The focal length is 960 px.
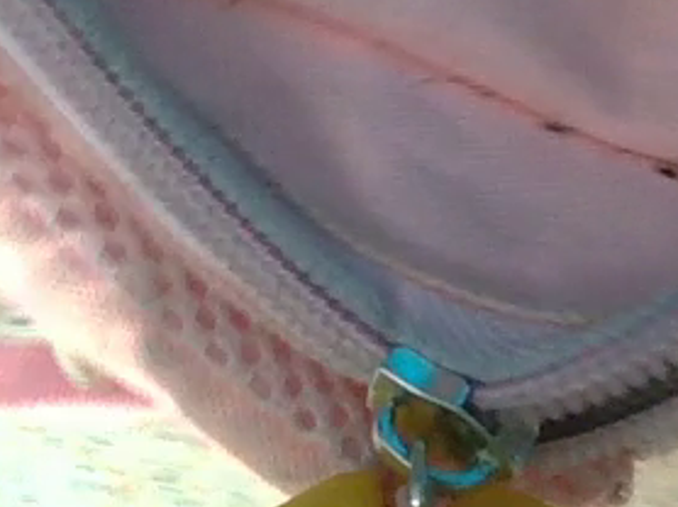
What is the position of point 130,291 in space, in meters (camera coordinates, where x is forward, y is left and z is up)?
(0.116, 0.025, -0.004)

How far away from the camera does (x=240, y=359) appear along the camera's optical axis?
4.62 inches

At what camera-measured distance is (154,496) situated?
0.529ft

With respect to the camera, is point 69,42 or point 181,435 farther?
point 181,435

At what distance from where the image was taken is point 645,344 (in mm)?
106

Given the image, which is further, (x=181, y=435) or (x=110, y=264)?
(x=181, y=435)

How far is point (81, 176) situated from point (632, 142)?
0.075m

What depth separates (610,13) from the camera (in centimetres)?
13.1

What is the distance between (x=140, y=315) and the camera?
0.381ft

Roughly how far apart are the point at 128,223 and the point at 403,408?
4.1 centimetres

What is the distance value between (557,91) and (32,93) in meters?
0.070

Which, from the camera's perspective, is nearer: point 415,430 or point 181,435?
point 415,430

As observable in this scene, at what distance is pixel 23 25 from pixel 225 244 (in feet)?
0.116

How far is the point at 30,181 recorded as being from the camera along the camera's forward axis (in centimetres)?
11.5

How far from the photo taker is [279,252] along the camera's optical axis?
11.5 cm

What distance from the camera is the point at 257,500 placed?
15.8cm

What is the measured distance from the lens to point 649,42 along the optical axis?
131 millimetres

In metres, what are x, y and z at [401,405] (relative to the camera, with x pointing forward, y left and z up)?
(0.103, -0.007, -0.016)

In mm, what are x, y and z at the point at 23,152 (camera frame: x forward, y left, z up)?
(116, 37, 12)
